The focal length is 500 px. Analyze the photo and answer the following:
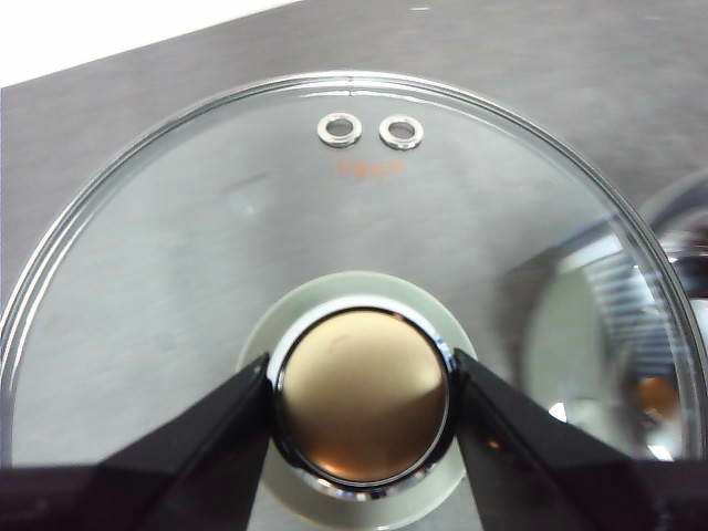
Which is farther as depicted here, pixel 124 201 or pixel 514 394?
pixel 124 201

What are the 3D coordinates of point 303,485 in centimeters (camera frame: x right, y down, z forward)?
(-1.3, 4.8, 11.1)

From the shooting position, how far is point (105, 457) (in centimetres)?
36.9

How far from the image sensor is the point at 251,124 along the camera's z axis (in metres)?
0.455

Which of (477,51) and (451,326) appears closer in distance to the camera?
(451,326)

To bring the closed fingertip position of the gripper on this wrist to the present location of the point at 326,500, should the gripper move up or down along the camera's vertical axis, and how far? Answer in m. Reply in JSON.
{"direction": "down", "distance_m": 0.024}

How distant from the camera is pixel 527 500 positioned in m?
0.082

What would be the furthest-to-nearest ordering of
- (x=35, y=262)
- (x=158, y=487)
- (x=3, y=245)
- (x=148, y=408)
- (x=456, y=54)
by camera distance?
(x=456, y=54) → (x=3, y=245) → (x=148, y=408) → (x=35, y=262) → (x=158, y=487)

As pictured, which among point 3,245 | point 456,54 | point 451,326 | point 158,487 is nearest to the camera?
point 158,487

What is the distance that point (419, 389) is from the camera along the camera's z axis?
0.107 meters

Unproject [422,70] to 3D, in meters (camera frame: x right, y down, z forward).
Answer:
(0.056, -0.183, 0.470)

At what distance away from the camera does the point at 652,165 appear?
1.416 feet

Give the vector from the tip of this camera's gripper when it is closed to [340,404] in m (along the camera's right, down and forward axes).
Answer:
(-0.005, 0.002, -0.026)

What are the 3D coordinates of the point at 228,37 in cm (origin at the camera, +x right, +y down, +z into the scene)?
(-12.8, -22.0, 48.5)

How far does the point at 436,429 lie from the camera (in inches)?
4.18

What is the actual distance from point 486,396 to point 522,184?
0.363 m

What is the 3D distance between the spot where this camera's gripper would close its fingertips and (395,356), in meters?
0.026

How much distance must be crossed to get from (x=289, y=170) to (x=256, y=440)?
0.359 m

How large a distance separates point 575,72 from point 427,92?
13.47 inches

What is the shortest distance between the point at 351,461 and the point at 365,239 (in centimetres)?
32.1

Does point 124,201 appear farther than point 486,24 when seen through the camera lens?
No

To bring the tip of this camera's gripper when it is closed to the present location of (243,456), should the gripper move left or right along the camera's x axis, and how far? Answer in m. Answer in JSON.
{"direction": "left", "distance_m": 0.023}

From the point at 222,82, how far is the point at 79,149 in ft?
0.462

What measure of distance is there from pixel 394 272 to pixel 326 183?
0.100 meters

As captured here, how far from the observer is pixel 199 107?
0.178 metres

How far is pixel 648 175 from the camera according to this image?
0.429 m

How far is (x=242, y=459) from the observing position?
0.098 m
